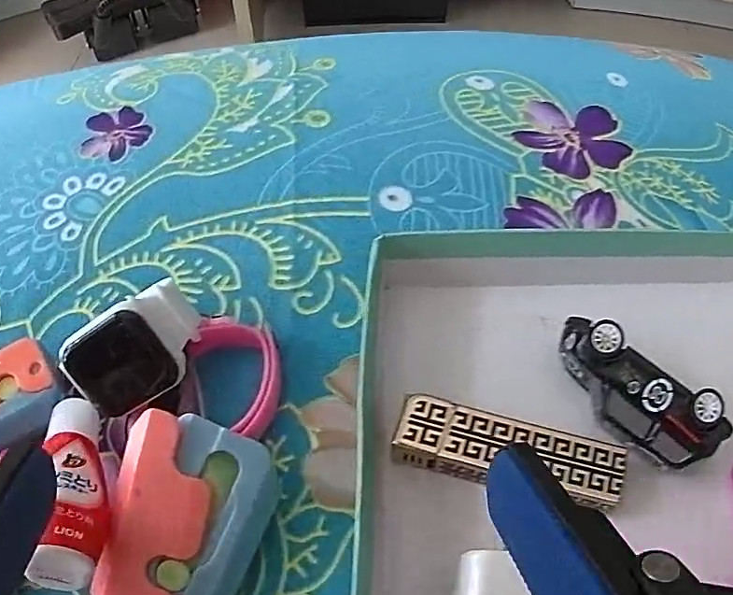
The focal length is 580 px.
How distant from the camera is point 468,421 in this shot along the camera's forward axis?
0.597ft

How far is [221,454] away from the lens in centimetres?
16.5

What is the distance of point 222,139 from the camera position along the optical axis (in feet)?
0.907

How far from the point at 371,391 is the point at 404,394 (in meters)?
0.022

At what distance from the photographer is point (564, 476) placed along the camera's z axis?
170 millimetres

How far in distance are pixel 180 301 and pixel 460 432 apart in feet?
0.337

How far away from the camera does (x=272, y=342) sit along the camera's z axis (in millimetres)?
205

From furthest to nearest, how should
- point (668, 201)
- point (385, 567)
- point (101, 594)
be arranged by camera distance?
1. point (668, 201)
2. point (385, 567)
3. point (101, 594)

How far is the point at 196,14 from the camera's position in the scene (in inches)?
45.45

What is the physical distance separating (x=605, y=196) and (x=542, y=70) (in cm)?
10.0

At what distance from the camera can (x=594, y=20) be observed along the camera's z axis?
121.8 centimetres

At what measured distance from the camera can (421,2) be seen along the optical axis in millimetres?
1120

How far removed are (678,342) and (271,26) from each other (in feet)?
3.813

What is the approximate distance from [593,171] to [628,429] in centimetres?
14.3

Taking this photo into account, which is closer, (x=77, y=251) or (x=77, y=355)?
(x=77, y=355)

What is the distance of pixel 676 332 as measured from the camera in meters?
0.216

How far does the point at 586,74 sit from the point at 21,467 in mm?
341

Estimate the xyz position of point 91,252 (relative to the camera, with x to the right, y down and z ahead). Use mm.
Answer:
(-125, -21, 239)

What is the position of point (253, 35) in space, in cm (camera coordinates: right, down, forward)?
(-18.0, -44.7, 89.2)

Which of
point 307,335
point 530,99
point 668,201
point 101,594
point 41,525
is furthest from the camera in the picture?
point 530,99

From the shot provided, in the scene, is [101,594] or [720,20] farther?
[720,20]

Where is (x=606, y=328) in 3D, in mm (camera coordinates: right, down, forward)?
(81, 10, 181)

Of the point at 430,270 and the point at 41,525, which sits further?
the point at 430,270
